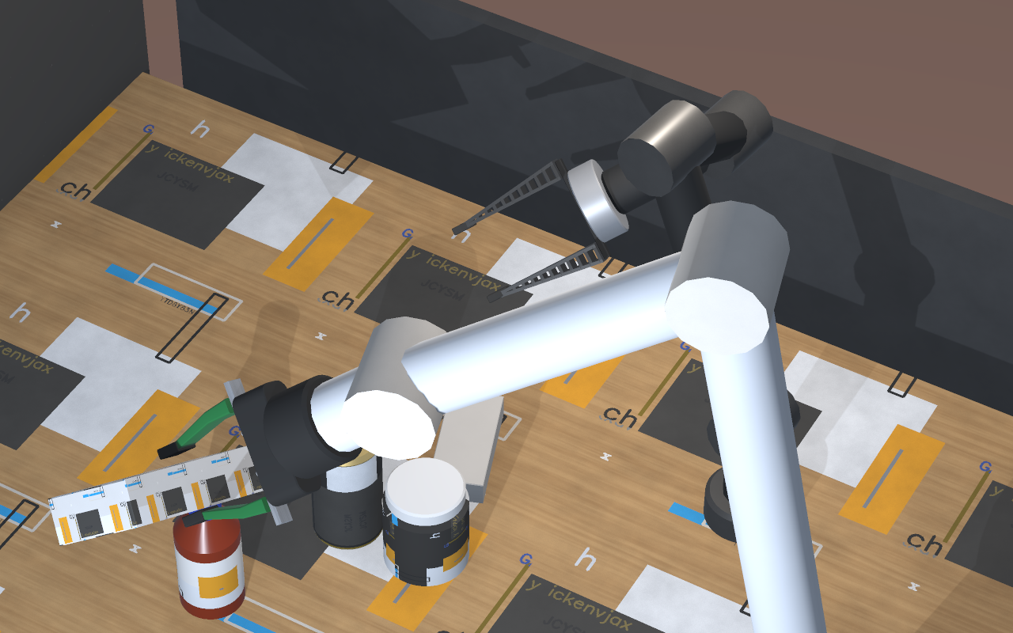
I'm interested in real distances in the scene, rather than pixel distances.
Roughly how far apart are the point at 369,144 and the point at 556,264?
1.704 feet

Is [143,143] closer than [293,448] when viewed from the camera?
No

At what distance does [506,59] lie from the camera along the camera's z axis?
10.250 feet

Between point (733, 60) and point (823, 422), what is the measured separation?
1516mm

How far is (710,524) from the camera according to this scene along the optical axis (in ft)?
9.246

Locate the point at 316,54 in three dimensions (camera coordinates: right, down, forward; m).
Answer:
(-0.205, -0.283, 3.271)

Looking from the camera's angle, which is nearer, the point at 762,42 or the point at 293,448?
the point at 293,448

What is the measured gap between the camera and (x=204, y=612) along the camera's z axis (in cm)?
273.6

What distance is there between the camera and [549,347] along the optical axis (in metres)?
2.228

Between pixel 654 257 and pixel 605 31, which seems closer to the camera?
pixel 654 257

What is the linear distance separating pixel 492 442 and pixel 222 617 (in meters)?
0.313

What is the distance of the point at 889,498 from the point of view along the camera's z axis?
285.5cm

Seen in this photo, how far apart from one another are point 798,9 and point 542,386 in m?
1.632

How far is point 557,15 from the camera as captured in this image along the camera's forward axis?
174.60 inches

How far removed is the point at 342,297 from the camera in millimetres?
3040

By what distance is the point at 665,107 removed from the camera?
2.609 m

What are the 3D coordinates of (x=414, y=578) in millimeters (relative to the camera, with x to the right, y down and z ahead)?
(-84, 238, 2759)
